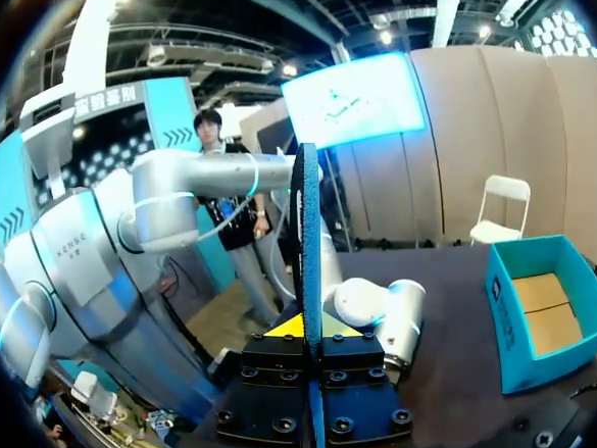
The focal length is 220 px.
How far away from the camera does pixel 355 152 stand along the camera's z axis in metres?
1.97

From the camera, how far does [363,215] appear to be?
88.55 inches

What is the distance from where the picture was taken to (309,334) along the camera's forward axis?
0.276 ft

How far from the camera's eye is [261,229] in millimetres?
1397

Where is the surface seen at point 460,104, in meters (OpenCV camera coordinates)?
(1.253, -0.981, 1.143)

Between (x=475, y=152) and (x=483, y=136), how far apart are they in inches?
6.66

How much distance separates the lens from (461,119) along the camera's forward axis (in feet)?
3.93

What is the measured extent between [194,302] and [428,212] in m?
2.65

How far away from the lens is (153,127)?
70.68 inches

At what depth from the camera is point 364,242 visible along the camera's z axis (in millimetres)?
2379

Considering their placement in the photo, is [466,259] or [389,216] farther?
[389,216]

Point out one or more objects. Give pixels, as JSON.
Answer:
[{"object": "insole", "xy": [306, 219]}]

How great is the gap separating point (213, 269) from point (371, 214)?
193.3 centimetres

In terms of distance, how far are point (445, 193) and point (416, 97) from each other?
0.87 m

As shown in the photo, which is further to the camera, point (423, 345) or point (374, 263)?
point (374, 263)

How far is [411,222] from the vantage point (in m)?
1.93

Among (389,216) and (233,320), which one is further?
(389,216)

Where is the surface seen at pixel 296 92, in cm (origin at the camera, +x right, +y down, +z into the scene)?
(-3.5, -108.2, 153.1)
